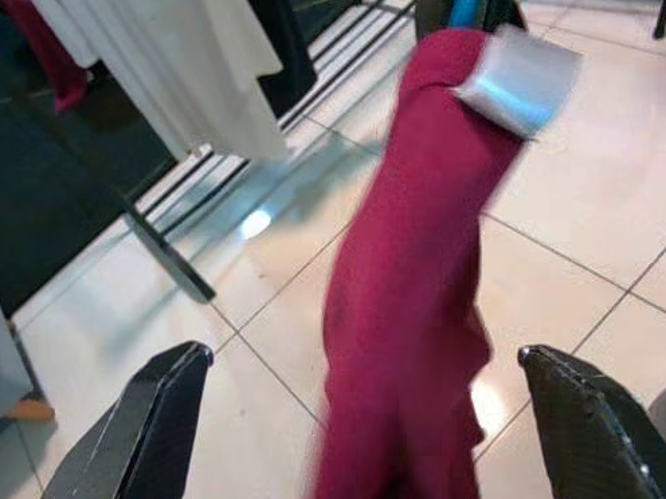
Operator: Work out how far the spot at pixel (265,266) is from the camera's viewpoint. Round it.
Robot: Roughly 1.29m.
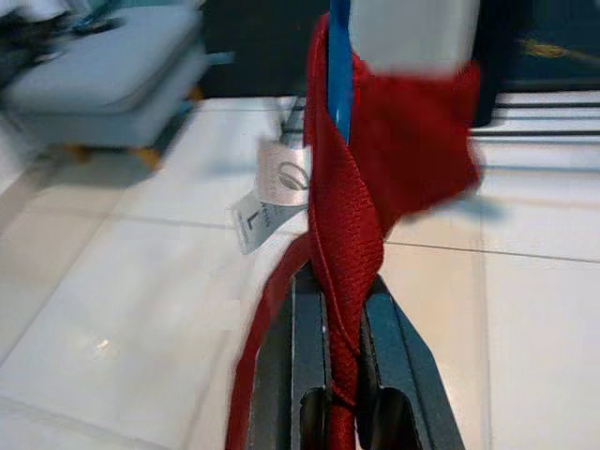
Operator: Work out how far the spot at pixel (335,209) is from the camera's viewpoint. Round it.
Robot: Roughly 0.08m.
